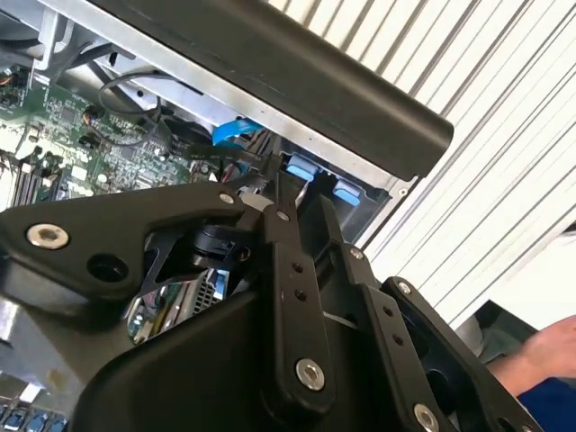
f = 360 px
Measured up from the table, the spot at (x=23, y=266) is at 29cm.
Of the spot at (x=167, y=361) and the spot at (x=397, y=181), the spot at (x=167, y=361) is higher.
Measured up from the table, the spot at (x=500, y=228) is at 0cm.
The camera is 34cm above the table.
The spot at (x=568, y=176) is 0cm above the table.
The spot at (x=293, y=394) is 31cm above the table.
